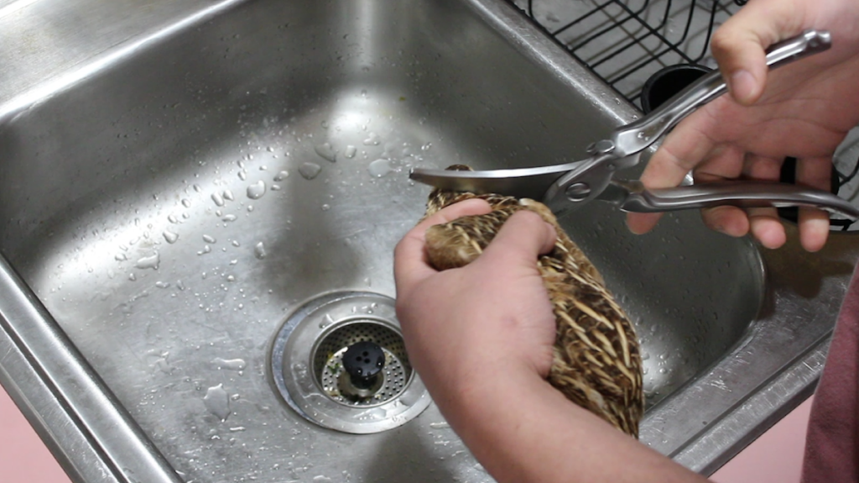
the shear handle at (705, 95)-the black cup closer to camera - The shear handle
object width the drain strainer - 113 millimeters
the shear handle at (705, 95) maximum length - 133 millimeters
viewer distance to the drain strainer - 780 millimeters
